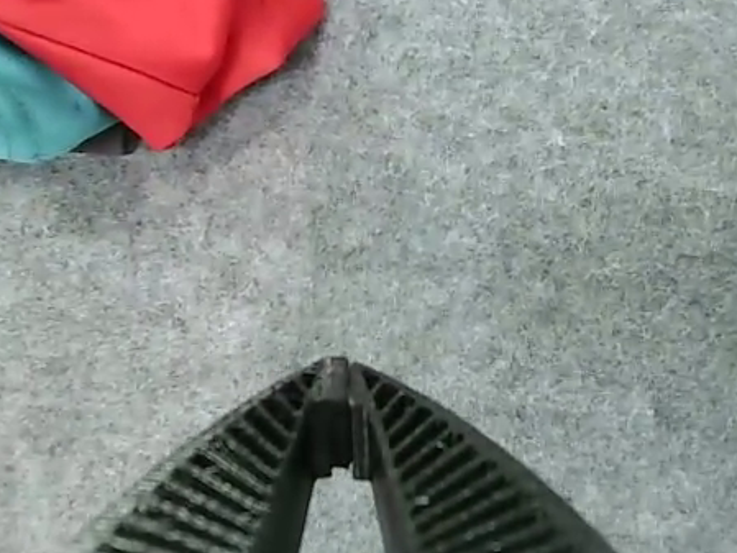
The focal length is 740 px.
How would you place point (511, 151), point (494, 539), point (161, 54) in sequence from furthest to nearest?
point (511, 151) > point (161, 54) > point (494, 539)

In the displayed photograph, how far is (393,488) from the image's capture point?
96 mm

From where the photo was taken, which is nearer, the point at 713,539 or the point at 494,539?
the point at 494,539

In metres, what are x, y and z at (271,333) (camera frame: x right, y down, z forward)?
(-0.027, 0.016, 0.207)

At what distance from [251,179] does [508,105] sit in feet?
0.241

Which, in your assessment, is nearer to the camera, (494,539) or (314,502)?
(494,539)

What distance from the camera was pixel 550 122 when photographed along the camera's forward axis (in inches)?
7.81

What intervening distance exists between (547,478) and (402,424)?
0.103m

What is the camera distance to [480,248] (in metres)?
0.200

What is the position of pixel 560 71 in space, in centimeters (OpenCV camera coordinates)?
(5.2, -5.5, 19.8)

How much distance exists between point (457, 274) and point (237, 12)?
0.293 ft

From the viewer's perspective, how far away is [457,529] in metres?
0.087

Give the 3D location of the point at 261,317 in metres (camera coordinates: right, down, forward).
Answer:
(-0.029, 0.011, 0.207)

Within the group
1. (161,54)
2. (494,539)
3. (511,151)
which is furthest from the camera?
(511,151)

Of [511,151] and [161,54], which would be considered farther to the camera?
[511,151]

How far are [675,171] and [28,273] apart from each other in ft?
0.594

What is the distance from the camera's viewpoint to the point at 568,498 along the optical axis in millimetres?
196

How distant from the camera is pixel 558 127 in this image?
0.198 meters

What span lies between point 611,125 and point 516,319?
5.8 cm

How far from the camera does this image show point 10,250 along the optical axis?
217 millimetres

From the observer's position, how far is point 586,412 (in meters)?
0.197

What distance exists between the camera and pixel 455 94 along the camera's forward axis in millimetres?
202

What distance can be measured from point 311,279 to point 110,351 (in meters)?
0.060
